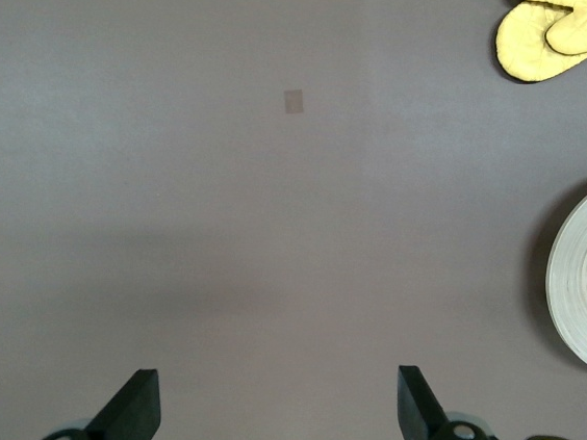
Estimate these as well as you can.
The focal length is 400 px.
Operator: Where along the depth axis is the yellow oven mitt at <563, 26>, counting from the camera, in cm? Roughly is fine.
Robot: around 49 centimeters
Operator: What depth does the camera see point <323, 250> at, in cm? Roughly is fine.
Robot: around 55 centimeters
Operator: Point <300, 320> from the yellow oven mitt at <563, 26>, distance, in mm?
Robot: around 510 millimeters
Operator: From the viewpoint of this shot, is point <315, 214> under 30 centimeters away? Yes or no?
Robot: no
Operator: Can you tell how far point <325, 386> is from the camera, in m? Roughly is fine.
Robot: around 0.58 meters
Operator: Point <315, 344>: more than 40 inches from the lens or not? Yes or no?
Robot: no
